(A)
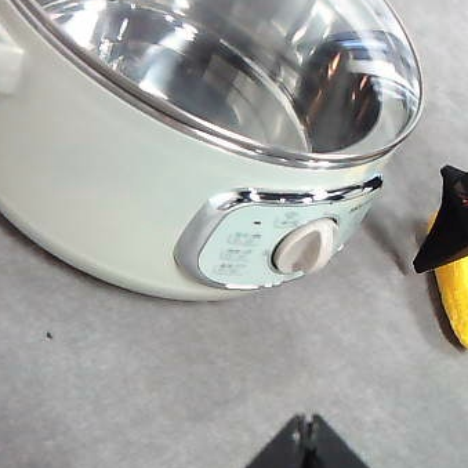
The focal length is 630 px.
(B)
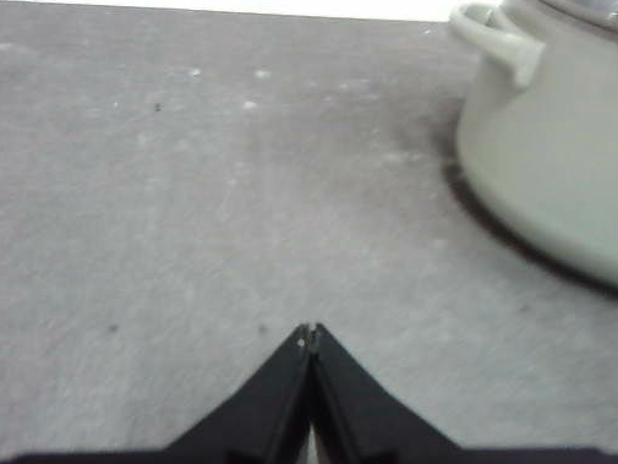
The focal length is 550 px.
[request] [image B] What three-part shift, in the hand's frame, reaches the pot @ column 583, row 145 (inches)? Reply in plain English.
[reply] For the jaws to reach the pot @ column 583, row 145, they need to travel 5.5 in right, 0.5 in up and 6.7 in forward.
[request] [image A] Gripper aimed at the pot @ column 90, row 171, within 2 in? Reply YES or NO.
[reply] NO.
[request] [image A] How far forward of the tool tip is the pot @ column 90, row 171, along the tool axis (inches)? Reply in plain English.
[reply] Measured along the approach axis, the fingertips are short of the pot @ column 90, row 171 by 6.7 in.
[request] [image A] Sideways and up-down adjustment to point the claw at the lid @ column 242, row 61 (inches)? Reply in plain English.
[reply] Lining up the fingers on the lid @ column 242, row 61 means moving them 1.8 in left and 3.2 in up.
